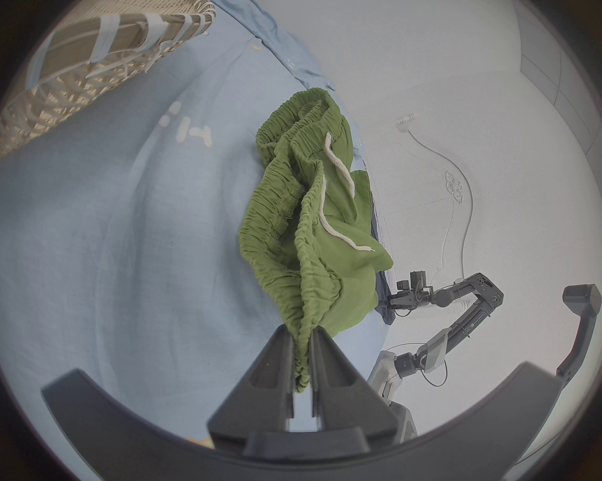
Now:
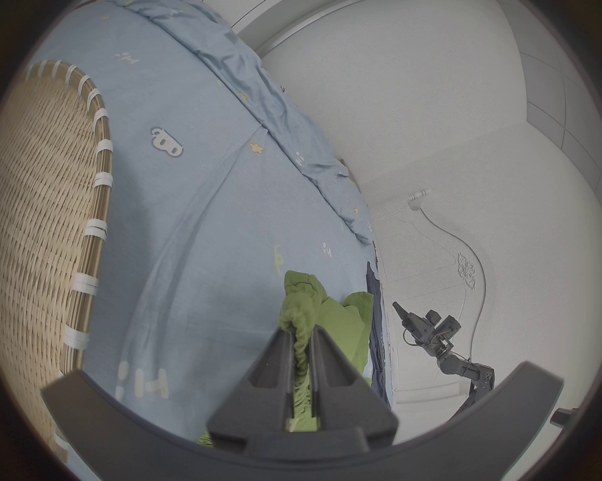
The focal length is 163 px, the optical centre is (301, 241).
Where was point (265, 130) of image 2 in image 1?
[259, 39]
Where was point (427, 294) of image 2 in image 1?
[417, 207]
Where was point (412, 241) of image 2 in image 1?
[400, 160]
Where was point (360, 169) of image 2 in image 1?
[347, 95]
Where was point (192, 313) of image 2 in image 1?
[230, 109]
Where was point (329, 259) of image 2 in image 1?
hidden
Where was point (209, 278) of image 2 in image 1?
[240, 98]
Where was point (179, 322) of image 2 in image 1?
[221, 109]
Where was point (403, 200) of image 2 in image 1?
[391, 123]
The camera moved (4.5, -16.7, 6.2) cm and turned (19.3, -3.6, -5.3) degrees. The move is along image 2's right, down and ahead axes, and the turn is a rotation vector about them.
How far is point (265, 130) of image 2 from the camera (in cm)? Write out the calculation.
Match in image 1: (259, 39)
Lens distortion: too large to triangulate
Depth ~ 36.8 cm
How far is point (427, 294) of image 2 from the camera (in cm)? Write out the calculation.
Match in image 1: (417, 207)
Lens distortion: too large to triangulate
Depth ~ 78.0 cm
